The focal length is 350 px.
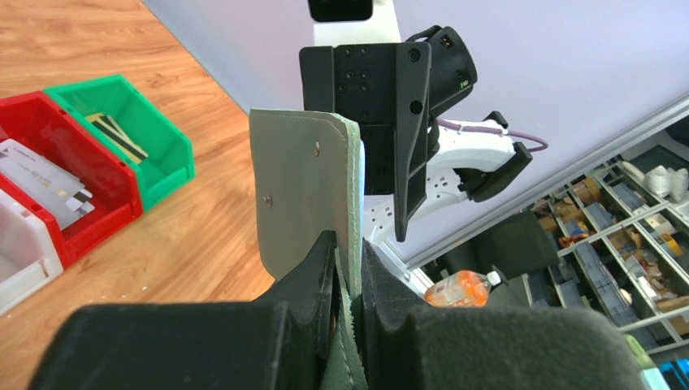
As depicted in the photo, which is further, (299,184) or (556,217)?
(556,217)

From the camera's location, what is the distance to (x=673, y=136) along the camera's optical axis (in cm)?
506.1

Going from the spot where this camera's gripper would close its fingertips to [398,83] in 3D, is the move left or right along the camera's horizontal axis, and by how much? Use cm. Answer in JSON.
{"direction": "right", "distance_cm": 3.0}

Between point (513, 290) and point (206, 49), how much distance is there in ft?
15.126

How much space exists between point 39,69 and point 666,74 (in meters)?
1.085

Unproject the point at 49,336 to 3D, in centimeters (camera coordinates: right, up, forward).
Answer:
(-31.2, -14.3, 35.8)

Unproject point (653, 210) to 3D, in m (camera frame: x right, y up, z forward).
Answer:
(3.817, -0.154, 4.365)

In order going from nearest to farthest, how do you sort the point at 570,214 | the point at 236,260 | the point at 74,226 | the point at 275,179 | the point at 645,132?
the point at 275,179, the point at 74,226, the point at 236,260, the point at 645,132, the point at 570,214

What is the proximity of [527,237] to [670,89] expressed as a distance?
6.953 feet

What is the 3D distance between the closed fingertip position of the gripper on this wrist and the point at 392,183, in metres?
0.103

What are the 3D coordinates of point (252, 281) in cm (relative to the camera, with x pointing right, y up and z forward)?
(-16.5, -13.9, 58.6)

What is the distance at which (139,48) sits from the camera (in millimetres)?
700

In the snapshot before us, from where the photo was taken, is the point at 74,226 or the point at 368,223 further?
the point at 368,223

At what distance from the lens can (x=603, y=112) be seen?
2.377 feet

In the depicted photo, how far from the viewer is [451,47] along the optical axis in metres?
0.289

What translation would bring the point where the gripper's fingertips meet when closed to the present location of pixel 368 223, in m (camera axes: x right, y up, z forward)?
(0.031, -0.025, 0.457)

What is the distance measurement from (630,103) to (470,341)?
898mm

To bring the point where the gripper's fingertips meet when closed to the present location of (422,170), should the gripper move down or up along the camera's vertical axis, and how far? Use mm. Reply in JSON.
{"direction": "up", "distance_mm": 38}

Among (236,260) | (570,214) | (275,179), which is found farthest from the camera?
(570,214)

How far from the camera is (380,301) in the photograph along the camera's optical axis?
0.079 meters

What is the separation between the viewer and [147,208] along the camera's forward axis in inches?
19.20

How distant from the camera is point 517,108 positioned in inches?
30.00

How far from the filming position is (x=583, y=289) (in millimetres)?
4364

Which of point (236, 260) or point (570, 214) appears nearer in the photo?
point (236, 260)

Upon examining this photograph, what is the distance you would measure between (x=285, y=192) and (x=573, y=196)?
6.659 m

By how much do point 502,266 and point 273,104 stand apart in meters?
2.190

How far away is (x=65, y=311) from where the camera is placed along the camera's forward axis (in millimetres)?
379
